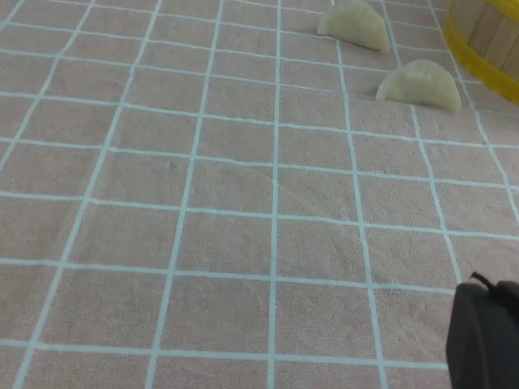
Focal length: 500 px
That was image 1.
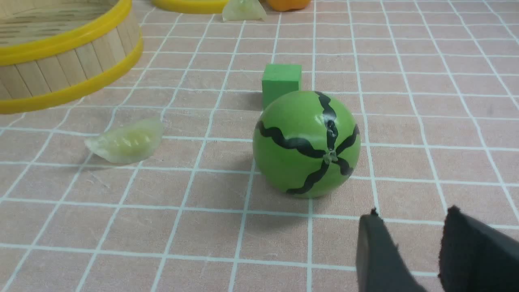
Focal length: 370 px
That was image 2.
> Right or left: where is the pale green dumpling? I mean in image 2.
Left.
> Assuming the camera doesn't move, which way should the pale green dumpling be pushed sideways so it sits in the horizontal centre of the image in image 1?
Left.
